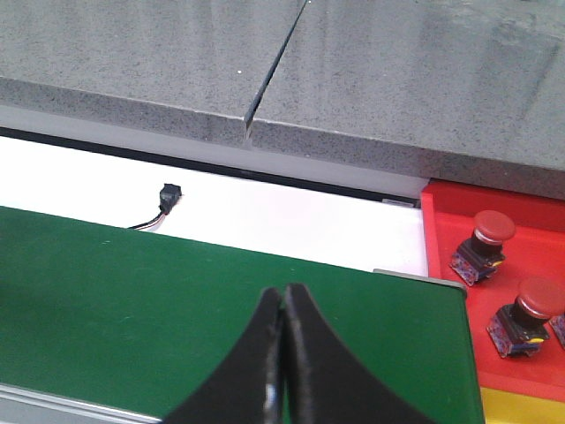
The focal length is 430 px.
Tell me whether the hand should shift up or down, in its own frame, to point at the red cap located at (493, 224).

down

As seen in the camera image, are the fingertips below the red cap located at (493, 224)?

yes

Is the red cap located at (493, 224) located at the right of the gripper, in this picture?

yes

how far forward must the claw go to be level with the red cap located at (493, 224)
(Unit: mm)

283 millimetres

